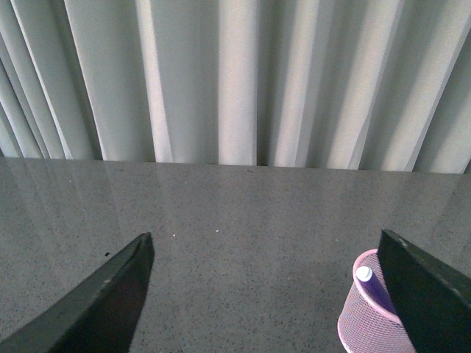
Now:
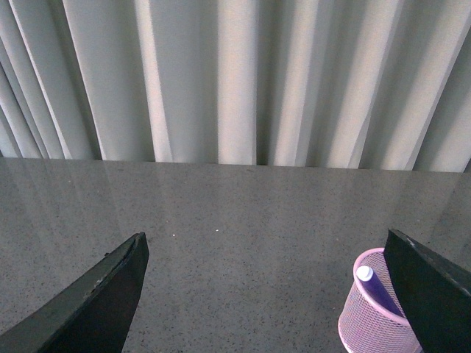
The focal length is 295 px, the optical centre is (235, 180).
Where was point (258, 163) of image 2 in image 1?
[258, 164]
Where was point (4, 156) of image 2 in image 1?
[5, 155]
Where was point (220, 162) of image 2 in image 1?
[220, 162]
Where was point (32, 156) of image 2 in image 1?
[33, 155]
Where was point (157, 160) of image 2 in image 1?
[158, 161]
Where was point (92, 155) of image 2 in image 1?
[93, 155]
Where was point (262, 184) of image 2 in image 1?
[262, 185]
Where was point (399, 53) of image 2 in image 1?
[400, 54]
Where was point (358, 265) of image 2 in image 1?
[358, 265]
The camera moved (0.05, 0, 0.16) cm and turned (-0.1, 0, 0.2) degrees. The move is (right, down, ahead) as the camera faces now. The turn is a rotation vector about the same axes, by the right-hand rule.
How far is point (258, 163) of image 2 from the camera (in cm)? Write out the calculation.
Match in image 1: (258, 164)
Lens distortion: small
With the camera's turn undone = (258, 164) rotated by (0.1, 0, -0.2) degrees = (258, 163)
Disparity in x = 258 - 258 = 0 px, too small to triangulate
Depth by eye: about 70.3 cm
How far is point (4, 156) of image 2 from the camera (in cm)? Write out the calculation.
Match in image 1: (5, 155)
Lens distortion: small
With the camera's turn undone = (5, 155) rotated by (0.1, 0, -0.2) degrees = (5, 155)
Disparity in x = 5 - 4 = 1 px, too small to triangulate
Depth by eye: about 69.1 cm
